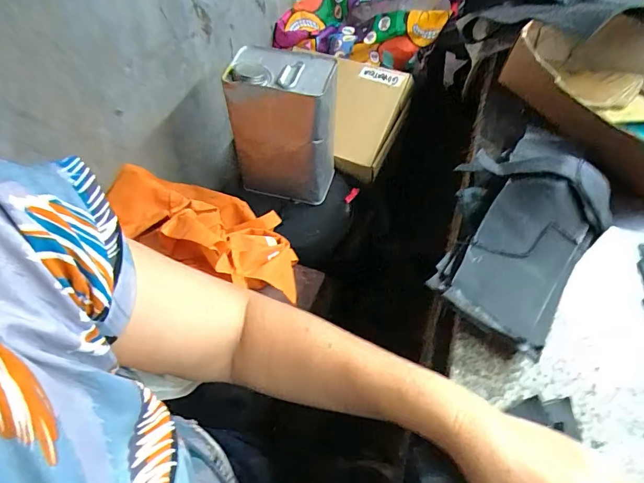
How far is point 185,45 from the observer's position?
67.0cm

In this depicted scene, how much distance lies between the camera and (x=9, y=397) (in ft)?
0.604

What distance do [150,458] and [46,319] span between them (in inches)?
4.46

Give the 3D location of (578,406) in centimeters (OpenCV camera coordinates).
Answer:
(20.9, 13.4, 33.3)

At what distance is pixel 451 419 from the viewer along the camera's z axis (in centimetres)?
28.3

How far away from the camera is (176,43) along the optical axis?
64.8cm

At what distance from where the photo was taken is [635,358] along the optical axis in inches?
14.00

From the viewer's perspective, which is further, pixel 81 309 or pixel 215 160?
pixel 215 160

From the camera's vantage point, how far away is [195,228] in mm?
481

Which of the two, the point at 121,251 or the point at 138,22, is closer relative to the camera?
the point at 121,251

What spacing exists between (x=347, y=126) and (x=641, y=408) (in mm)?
746

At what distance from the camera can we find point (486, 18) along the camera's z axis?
729mm

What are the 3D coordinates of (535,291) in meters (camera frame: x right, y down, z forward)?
(0.184, 0.044, 0.355)

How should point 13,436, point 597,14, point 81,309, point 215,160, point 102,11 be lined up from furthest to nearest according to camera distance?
point 215,160
point 597,14
point 102,11
point 81,309
point 13,436

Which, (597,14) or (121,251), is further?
(597,14)

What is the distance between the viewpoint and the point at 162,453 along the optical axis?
0.266 m

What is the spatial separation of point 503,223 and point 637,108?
298 millimetres

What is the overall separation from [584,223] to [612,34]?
39.6 cm

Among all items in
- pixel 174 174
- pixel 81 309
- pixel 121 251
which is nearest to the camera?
pixel 81 309

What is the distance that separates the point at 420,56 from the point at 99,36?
2.157 feet

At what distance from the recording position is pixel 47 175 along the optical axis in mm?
240

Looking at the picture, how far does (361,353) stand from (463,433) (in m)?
0.095

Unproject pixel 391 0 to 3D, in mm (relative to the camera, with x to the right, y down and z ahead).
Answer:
(165, -575, 978)
